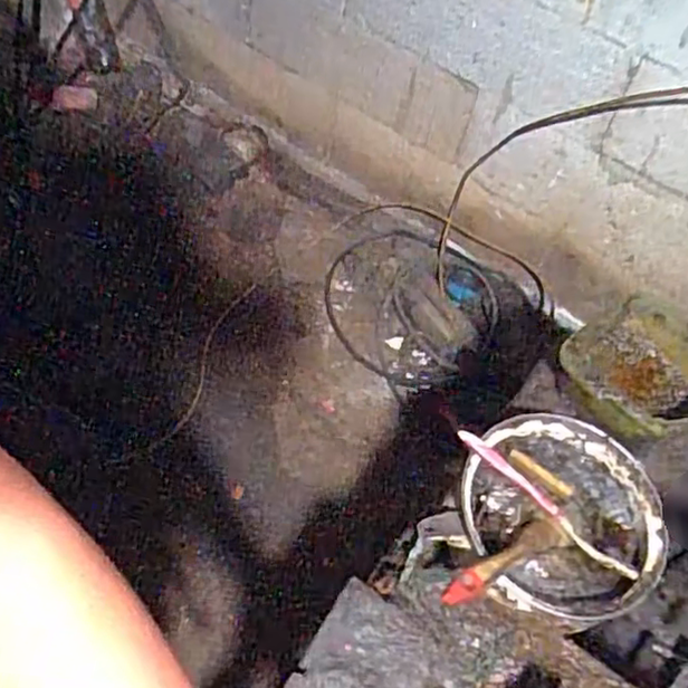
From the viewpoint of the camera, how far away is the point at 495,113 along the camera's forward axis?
1411mm

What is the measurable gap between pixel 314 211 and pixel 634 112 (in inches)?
32.87

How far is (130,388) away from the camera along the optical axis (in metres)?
1.526

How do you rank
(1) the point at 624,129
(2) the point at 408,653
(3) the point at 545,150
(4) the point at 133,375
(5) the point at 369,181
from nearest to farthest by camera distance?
1. (2) the point at 408,653
2. (1) the point at 624,129
3. (3) the point at 545,150
4. (4) the point at 133,375
5. (5) the point at 369,181

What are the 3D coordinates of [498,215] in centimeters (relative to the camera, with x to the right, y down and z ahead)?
(33.6, -28.0, 158.1)

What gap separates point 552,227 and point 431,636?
1.086 meters

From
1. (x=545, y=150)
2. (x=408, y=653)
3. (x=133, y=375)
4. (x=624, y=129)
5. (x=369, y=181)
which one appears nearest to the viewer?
(x=408, y=653)

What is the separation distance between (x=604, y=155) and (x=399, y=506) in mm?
757

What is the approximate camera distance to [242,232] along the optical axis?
1.742 m

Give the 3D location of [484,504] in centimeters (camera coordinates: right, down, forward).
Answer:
(12.3, 14.1, 63.9)

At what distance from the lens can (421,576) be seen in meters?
0.643

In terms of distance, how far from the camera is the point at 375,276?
5.619ft

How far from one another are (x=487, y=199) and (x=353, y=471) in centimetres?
64.7

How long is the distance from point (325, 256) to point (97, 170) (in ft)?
1.973

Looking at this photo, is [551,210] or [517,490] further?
[551,210]

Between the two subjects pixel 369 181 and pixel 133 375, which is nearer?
pixel 133 375

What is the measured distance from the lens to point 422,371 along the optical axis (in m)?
1.579

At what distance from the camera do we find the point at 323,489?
1455mm

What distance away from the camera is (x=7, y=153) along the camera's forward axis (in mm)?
1519

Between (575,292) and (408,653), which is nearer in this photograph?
(408,653)

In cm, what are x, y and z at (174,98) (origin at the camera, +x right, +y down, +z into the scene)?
(-47.5, -68.8, 204.2)

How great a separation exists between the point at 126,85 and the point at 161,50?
0.135m

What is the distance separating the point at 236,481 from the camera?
146.4 cm
